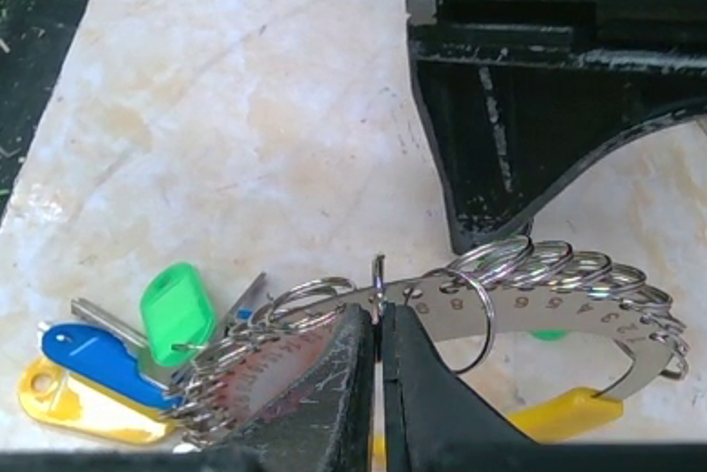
Q: I'd like the real length of the yellow tag located at (59, 398), please. Give it in inches.
A: 1.7
Q: Ignore everything else; how wide is the yellow tag located at (59, 398)? Give it in inches.
A: 0.6
Q: Tell me the distance between the camera and the green tag located at (175, 303). Give it in inches.
A: 8.6
Q: In this picture, how far from the camera is the yellow-tagged key located at (580, 410)? Give it in inches.
A: 7.5
